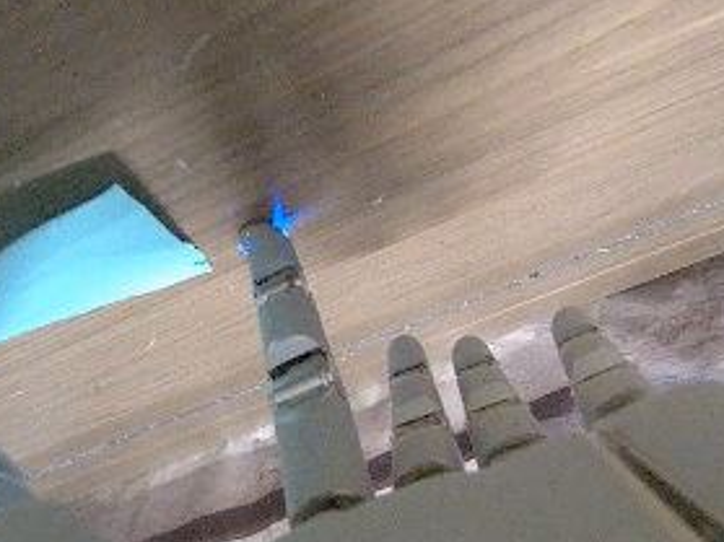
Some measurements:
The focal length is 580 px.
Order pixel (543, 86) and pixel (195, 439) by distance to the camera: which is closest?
pixel (543, 86)
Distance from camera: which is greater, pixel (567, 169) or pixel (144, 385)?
pixel (144, 385)
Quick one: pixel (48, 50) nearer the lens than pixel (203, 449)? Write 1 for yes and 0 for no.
1
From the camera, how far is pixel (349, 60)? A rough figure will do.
12cm
